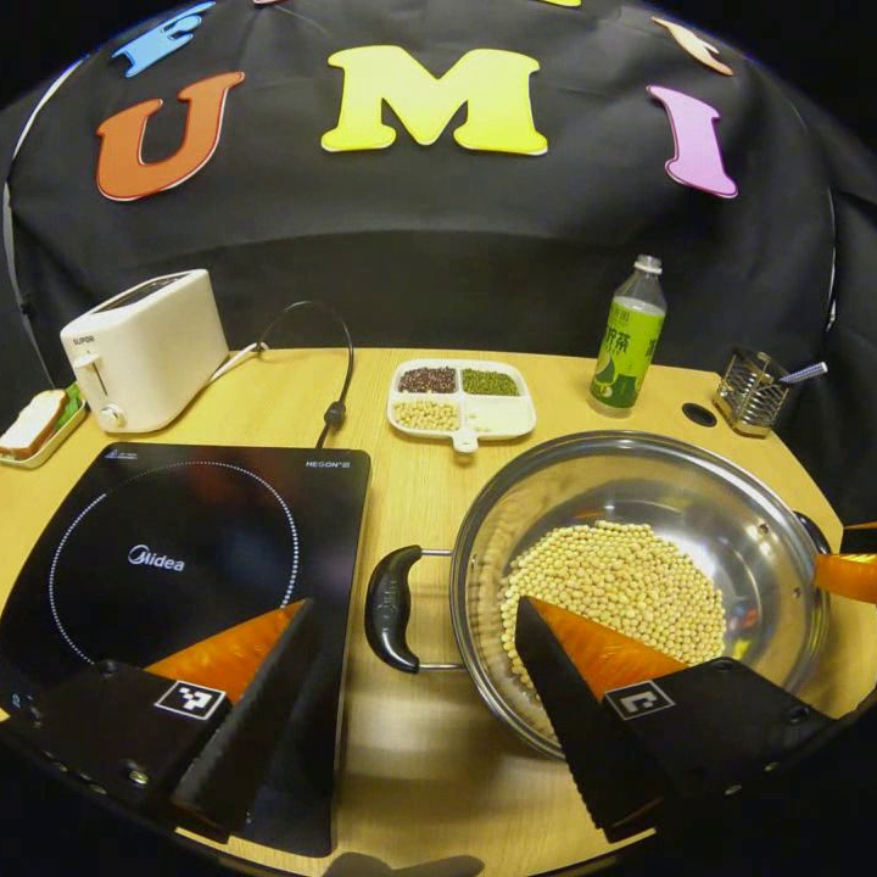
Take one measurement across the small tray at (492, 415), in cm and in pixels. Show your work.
Real size ≈ 15.5 cm
Edges: (386, 403), (533, 408)
Size in pixels = √((533 − 386)² + (408 − 403)²) = 147 px
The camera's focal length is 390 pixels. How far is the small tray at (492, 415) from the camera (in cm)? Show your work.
Distance = focal length × real size / size in pixels = 390 × 15.5 / 147 = 41.1 cm
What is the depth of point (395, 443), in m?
0.367
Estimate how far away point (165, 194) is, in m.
0.386
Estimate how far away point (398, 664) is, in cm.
14.8
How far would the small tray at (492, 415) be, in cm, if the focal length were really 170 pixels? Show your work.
Distance = focal length × real size / size in pixels = 170 × 15.5 / 147 = 17.9 cm
